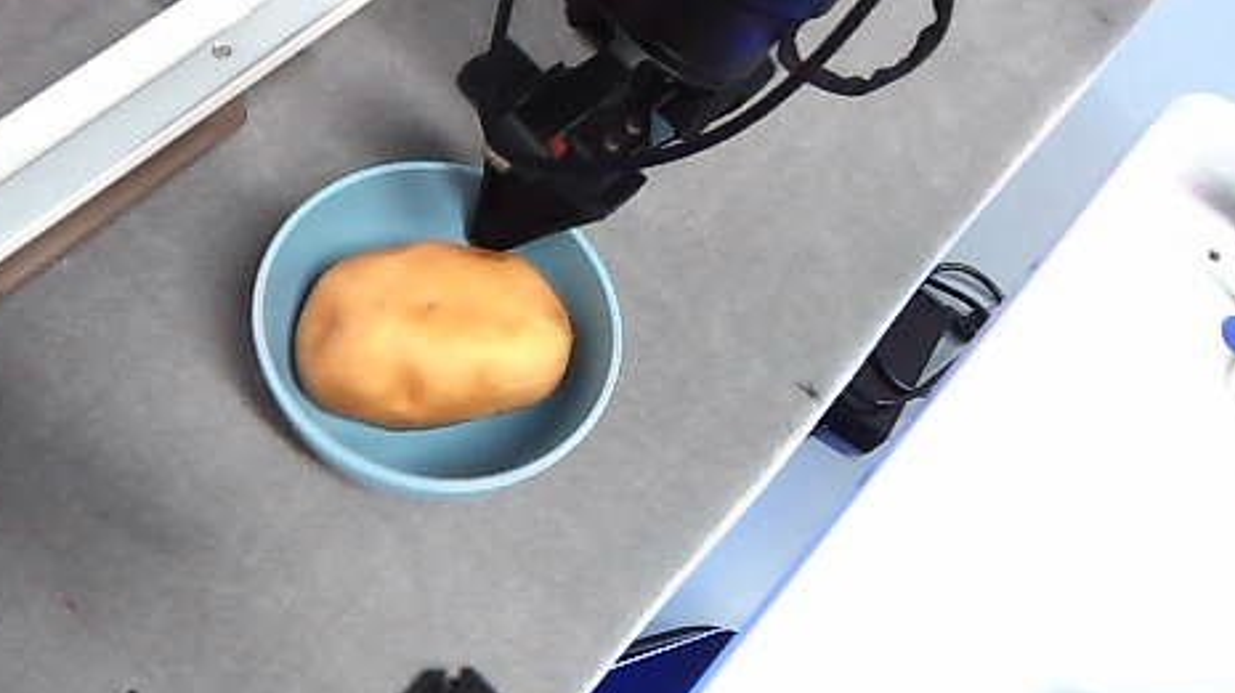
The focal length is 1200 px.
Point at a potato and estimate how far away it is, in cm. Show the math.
Location: (418, 333)
Endpoints: (296, 334), (572, 334)
Span in pixels = 572 − 296 = 276 px
Physical span ≈ 9.2 cm
Depth = focal length × physical span / span in pixels = 1200 × 9.2 / 276 = 40.0 cm
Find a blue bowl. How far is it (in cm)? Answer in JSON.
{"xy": [389, 205], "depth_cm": 42.1}
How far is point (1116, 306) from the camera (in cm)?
48.8
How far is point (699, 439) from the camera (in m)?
0.452
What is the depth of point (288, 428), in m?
0.432
